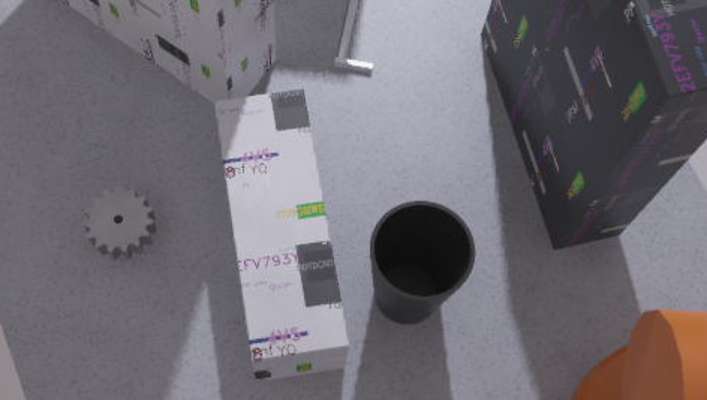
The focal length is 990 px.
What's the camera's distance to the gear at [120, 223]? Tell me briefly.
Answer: 74.7 cm.
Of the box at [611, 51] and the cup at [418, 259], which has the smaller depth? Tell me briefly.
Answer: The box is closest.
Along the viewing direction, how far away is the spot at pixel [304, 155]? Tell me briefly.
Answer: It's roughly 72.1 cm from the lens.
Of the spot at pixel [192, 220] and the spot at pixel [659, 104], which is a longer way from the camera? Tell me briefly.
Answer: The spot at pixel [192, 220] is further away.
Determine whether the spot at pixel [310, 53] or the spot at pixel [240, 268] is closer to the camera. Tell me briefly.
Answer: Should be the spot at pixel [240, 268].
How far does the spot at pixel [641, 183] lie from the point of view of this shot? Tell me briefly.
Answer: That's 67.5 cm.
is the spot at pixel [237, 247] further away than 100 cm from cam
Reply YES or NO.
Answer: NO
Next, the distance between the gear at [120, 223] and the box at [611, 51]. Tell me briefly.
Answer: Around 37.7 cm.
